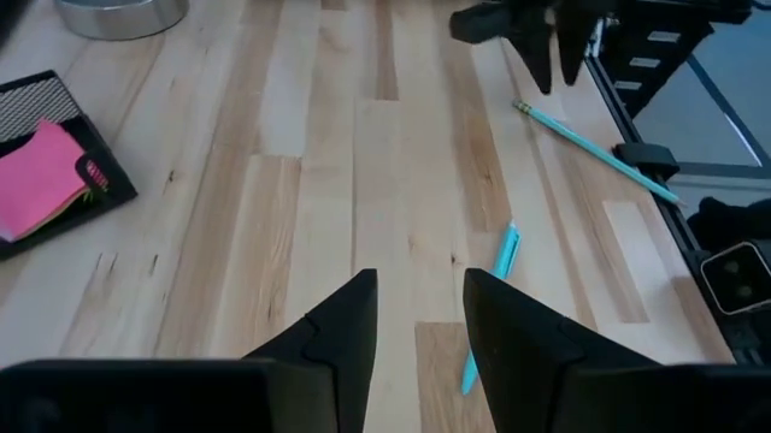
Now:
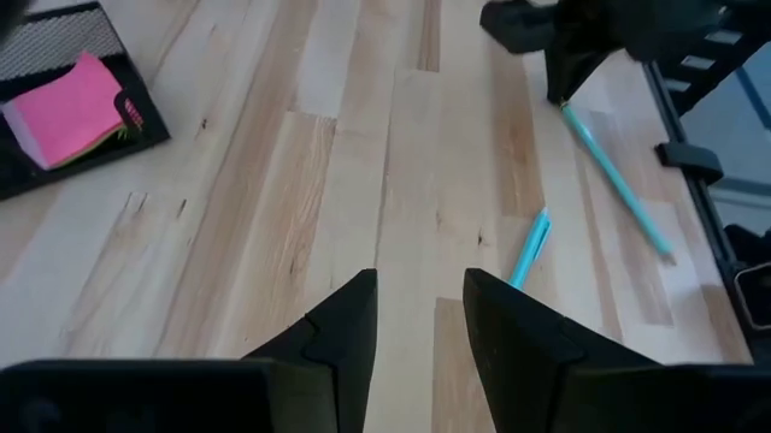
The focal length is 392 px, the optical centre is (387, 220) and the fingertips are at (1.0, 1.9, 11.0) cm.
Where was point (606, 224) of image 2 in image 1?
[574, 230]
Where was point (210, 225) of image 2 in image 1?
[184, 277]
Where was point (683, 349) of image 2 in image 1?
[666, 345]
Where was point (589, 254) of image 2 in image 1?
[561, 260]
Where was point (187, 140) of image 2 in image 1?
[154, 195]
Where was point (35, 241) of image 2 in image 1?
[3, 316]
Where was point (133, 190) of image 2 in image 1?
[102, 251]
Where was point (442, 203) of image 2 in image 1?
[413, 227]
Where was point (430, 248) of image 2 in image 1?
[405, 273]
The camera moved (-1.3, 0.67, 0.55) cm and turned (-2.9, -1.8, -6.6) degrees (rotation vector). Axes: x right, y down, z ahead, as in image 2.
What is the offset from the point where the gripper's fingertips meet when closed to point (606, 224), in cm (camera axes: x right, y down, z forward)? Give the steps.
Same point in image 1: (574, 230)
Lens distortion: small, but the point shifts too little to triangulate reliably
Estimated depth: about 31.7 cm
Right of the camera: about 17.9 cm
Down from the camera: about 0.3 cm
Offset = (right, down, depth) - fingertips = (17.9, 0.3, 31.7) - (1.0, 1.9, 11.0) = (16.9, -1.6, 20.7) cm
Would the fingertips close on that exact spot? no
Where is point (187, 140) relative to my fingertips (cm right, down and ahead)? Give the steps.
Same point in image 1: (154, 195)
Lens distortion: small, but the point shifts too little to triangulate reliably
Estimated depth: about 29.8 cm
Right of the camera: about -15.4 cm
Down from the camera: about -6.2 cm
Offset = (right, down, depth) - fingertips = (-15.4, -6.2, 29.8) - (1.0, 1.9, 11.0) = (-16.4, -8.1, 18.8) cm
Would the fingertips close on that exact spot? no
